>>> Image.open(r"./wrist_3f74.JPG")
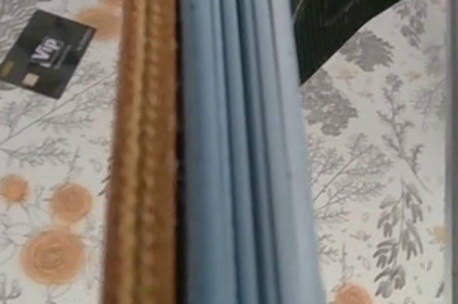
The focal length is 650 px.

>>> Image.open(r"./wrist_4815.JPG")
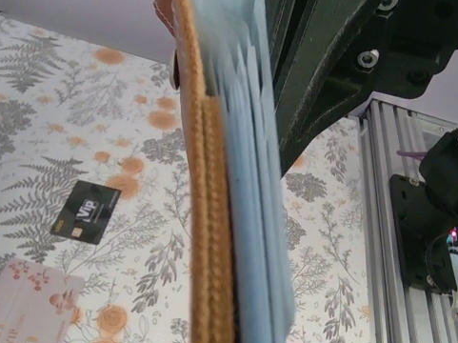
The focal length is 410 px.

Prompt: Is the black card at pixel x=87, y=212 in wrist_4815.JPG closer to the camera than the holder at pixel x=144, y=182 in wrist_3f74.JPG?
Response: No.

